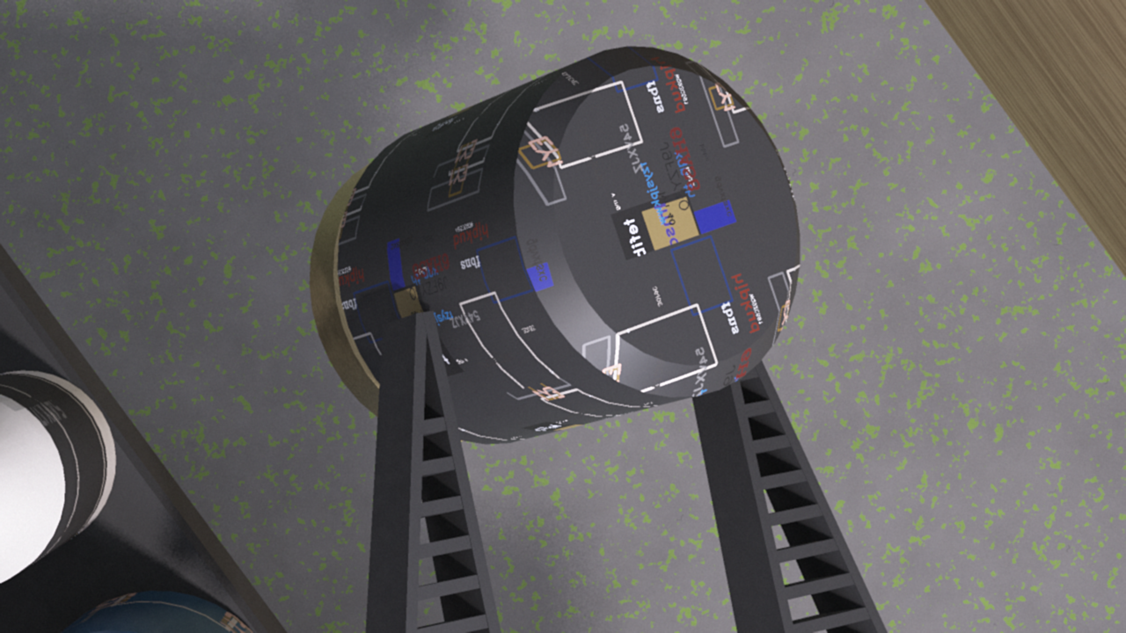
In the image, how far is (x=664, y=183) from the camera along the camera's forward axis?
2.098 ft

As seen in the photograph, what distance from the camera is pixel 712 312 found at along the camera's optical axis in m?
0.64

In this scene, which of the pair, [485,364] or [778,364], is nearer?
[485,364]

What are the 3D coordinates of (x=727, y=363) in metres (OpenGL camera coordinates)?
(0.036, -0.010, -0.642)

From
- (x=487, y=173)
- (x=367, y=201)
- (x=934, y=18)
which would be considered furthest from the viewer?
(x=934, y=18)

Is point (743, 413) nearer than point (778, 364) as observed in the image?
Yes

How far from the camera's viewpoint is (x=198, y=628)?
28.46 inches

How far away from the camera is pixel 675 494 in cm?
144.3

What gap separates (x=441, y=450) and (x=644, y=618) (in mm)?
808

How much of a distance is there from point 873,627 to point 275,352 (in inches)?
30.23

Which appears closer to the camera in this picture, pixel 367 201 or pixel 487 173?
pixel 487 173

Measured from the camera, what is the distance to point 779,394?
4.729 feet

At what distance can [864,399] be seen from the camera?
1441 millimetres

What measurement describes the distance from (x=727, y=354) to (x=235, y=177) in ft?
2.70

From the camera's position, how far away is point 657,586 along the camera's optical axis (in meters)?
1.44

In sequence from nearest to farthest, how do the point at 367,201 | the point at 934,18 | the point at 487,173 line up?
the point at 487,173, the point at 367,201, the point at 934,18

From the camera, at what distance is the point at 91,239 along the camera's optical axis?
1.44 m

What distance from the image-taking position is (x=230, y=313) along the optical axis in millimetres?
1440

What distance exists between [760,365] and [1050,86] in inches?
24.14

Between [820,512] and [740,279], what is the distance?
0.08 meters

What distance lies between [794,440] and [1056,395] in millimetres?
762

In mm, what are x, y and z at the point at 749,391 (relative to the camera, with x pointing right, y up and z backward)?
(44, -18, -704)

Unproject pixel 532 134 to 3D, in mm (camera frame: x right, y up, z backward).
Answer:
(-6, 38, -627)
